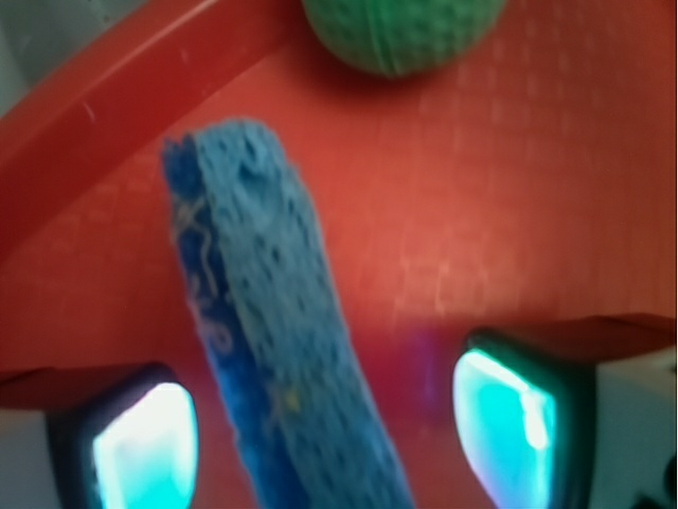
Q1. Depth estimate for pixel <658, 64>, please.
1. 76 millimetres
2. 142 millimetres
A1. 1.

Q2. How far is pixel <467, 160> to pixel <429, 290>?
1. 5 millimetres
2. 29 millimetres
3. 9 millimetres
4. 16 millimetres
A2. 2.

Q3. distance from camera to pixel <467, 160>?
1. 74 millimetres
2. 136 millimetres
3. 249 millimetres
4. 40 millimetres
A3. 1.

